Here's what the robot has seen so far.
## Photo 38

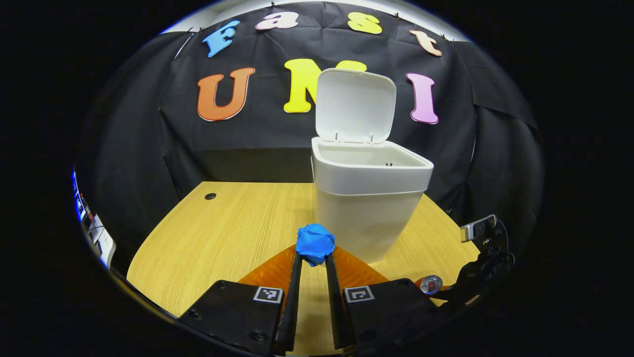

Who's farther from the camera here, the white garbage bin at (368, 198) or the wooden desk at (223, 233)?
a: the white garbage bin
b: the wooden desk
b
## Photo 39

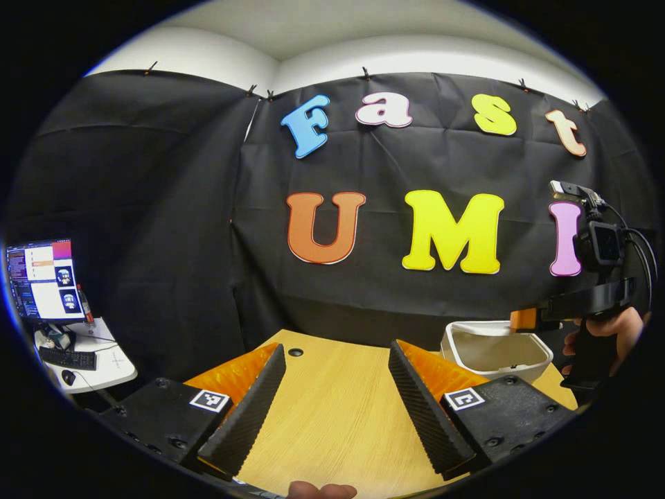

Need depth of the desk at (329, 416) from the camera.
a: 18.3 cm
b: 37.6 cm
b
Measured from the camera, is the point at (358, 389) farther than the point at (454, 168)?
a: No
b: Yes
a
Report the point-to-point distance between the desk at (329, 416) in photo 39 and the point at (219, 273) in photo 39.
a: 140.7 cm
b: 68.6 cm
b
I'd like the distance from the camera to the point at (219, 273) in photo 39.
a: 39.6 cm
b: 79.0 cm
b
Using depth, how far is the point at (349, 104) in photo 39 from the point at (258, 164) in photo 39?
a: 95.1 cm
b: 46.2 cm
b
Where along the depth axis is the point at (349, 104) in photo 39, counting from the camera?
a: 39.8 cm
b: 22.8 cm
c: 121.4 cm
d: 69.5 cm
d
